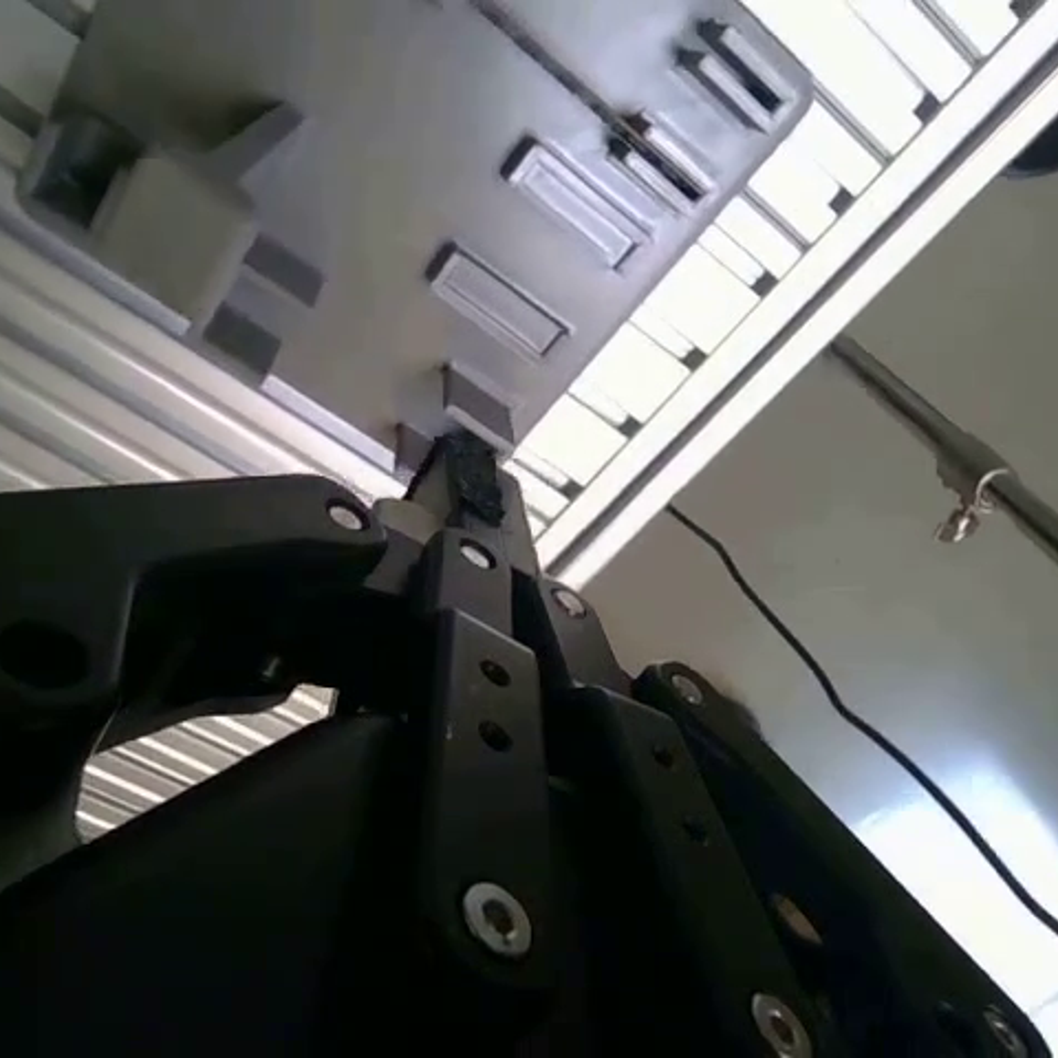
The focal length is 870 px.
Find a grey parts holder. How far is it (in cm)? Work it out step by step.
Position in the image: (391, 199)
Opposite edges: (47, 223), (708, 223)
Apparent span = 708 − 47 = 661 px
Actual span ≈ 23.6 cm
Distance = focal length × actual span / apparent span = 870 × 23.6 / 661 = 31.1 cm
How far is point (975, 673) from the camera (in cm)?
153.8
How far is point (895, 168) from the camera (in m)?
0.325
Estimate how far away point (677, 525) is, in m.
1.346
